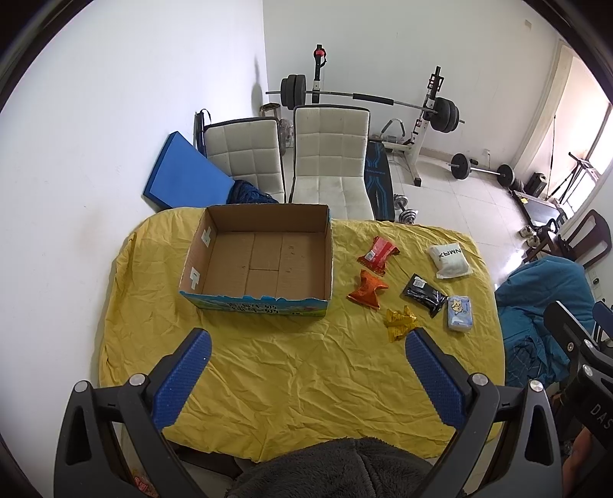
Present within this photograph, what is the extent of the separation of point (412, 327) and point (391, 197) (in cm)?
131.8

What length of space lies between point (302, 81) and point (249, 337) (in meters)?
1.78

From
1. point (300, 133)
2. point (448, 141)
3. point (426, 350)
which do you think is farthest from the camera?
point (448, 141)

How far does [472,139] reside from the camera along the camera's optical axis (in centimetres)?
185.8

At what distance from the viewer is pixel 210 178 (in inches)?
36.21

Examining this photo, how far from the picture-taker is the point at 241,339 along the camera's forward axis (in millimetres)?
498

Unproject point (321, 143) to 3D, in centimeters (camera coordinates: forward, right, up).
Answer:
(111.4, 6.7, 61.0)

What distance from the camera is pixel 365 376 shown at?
460 millimetres

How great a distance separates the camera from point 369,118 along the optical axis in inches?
38.80

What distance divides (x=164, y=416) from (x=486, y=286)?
77.4cm

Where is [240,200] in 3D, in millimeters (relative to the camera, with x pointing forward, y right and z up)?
(1038, -320, 276)

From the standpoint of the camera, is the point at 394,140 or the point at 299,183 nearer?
the point at 299,183

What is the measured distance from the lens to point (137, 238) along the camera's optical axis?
1.922ft

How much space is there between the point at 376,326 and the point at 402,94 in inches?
83.63

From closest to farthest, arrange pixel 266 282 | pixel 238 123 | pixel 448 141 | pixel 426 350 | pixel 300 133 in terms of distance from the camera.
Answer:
pixel 426 350 → pixel 266 282 → pixel 238 123 → pixel 300 133 → pixel 448 141

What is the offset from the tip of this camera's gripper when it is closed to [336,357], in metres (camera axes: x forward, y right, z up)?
(0.350, 0.061, -0.181)

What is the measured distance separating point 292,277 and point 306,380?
0.25m

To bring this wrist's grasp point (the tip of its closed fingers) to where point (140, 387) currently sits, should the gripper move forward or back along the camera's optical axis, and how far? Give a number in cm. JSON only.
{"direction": "back", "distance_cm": 6.9}

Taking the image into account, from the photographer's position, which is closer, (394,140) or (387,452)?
(387,452)

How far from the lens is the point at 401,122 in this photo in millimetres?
1818

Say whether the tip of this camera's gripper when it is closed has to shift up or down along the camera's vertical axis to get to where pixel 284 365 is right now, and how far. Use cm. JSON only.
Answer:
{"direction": "down", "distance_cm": 19.6}

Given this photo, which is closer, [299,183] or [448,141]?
[299,183]

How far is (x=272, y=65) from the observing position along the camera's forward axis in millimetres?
1561

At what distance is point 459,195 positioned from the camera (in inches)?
73.93

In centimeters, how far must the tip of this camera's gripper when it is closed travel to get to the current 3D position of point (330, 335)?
40.6

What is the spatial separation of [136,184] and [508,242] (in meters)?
2.64

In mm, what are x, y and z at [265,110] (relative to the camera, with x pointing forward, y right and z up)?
(1672, -366, 1268)
